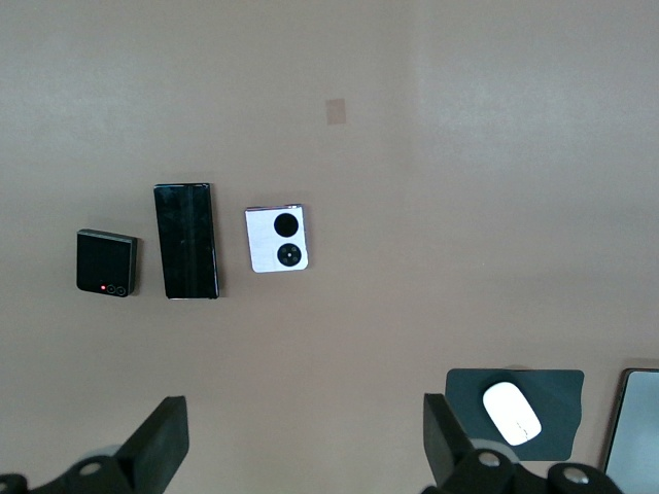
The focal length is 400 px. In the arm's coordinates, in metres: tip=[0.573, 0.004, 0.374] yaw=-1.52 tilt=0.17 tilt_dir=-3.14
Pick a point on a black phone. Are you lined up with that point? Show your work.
Black phone: at (183, 210)
Spot straight below the gripper: (326, 225)
Error right in the image ≈ -0.186 m
Error up in the image ≈ 0.024 m
Image right, in the arm's axes = (cos(yaw), sin(yaw)) = (cos(-1.52), sin(-1.52)) = (0.051, -0.999)
Image up, in the arm's axes = (-sin(yaw), cos(yaw)) = (0.999, 0.051)
Move = error right × image right + error up × image up = -0.186 × (0.051, -0.999) + 0.024 × (0.999, 0.051) = (0.014, 0.187) m
Target = tip + move = (0.573, 0.004) + (0.014, 0.187) = (0.587, 0.191) m
Distance to move = √(0.014² + 0.187²) = 0.188 m
Lined up (within 0.02 m)? 0.188 ≥ 0.02, so no
